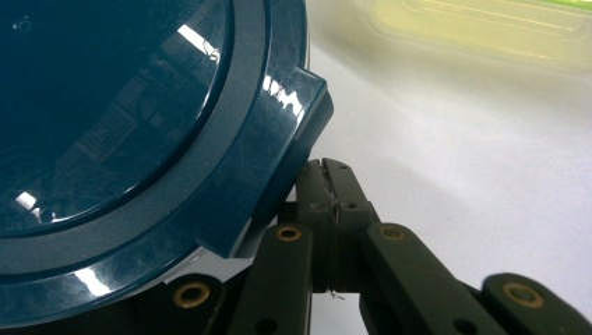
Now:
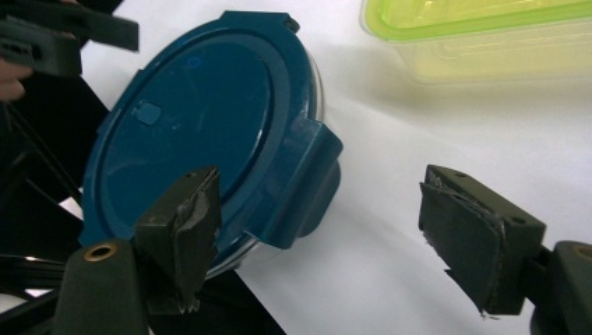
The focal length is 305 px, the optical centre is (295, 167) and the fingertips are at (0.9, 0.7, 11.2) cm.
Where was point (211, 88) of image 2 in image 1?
out of view
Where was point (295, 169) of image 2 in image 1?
[281, 149]
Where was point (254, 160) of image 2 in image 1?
[201, 126]
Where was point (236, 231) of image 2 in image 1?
[180, 240]
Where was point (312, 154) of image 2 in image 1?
[303, 126]
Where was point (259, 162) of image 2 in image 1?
[210, 130]
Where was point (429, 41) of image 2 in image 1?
out of view
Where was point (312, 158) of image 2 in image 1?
[301, 131]
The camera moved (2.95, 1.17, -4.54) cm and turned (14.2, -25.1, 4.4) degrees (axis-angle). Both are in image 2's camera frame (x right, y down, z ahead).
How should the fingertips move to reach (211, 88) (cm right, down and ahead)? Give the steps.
Match in image 1: out of view, so can't triangulate
Depth ≈ 15.7 cm
Right of the camera = (x - centre x) · depth / focal length = (211 - 295) · 15.7 / 305 = -4.3 cm
Down from the camera = (y - centre y) · depth / focal length = (88 - 167) · 15.7 / 305 = -4.1 cm
From the fingertips = (right, down, depth) - fingertips = (-4.3, -4.1, 15.7) - (0.9, 0.7, 11.2) = (-5.2, -4.8, 4.5) cm
Would closing now pinch that exact spot? no
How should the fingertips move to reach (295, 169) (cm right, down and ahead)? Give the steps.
Match in image 1: (281, 149)
Lens distortion: small
With the camera's turn undone = (281, 149) rotated by (-14.2, 25.1, -4.4) degrees = (424, 224)
Parallax in x = 424 - 295 = 129 px
Pixels from centre = 424 - 295 = 129 px
Depth = (focal length · move right - pixels from centre · move ahead) / parallax = (305 · 2.95 - 129 · (-4.54)) / 129 = (899.75 - (-585.66)) / 129 = 1485.41 / 129 = 11.5 cm
Right of the camera = (x - centre x) · depth / focal length = (295 - 295) · 11.5 / 305 = 0.0 cm
Down from the camera = (y - centre y) · depth / focal length = (169 - 167) · 11.5 / 305 = 0.1 cm
From the fingertips = (right, down, depth) - fingertips = (0.0, 0.1, 11.5) - (0.9, 0.7, 11.2) = (-0.9, -0.6, 0.3) cm
Would closing now pinch that exact spot? maybe
